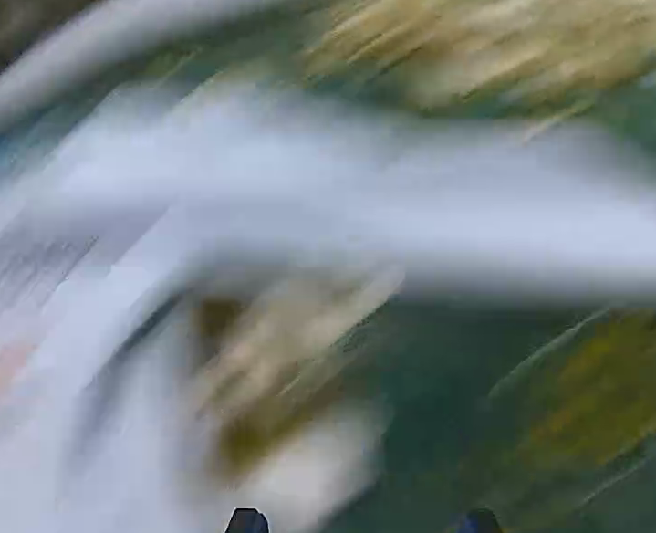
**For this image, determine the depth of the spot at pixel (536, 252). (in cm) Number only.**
24.3

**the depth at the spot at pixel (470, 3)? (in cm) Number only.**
40.3

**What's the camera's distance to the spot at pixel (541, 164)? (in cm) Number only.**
27.6

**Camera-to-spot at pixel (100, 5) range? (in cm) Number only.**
42.8

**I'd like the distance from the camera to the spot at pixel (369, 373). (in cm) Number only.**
22.2

